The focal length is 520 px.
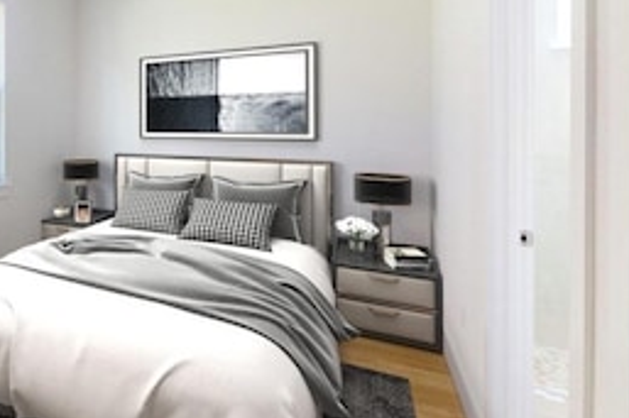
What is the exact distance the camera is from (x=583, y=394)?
4.50 feet

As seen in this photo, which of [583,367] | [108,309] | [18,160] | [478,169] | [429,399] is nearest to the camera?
[583,367]

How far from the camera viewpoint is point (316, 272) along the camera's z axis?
2.99 m

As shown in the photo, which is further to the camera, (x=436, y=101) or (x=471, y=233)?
(x=436, y=101)

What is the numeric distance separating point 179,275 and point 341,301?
51.2 inches

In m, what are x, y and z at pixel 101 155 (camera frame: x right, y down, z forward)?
(-1.77, -0.43, 4.03)

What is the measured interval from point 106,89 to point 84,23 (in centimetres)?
63

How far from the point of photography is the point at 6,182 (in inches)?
130

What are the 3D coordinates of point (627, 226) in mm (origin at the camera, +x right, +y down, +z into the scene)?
(490, 8, 1157)

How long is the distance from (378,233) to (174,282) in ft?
5.34

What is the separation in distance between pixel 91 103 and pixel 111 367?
9.41 feet

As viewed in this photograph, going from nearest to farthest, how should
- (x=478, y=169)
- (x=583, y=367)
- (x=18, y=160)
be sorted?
(x=583, y=367), (x=478, y=169), (x=18, y=160)

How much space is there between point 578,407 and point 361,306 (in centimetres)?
197

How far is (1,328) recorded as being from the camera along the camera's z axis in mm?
1904

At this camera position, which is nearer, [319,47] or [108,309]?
[108,309]

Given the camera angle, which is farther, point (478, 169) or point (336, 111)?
point (336, 111)

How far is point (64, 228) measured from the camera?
11.8 feet

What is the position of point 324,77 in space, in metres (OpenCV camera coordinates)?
(0.01, -0.91, 3.66)

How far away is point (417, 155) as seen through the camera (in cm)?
366

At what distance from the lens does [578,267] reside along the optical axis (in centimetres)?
137

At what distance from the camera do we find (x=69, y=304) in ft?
6.45

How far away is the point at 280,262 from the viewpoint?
2.83m

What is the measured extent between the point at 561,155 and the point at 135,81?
2724mm
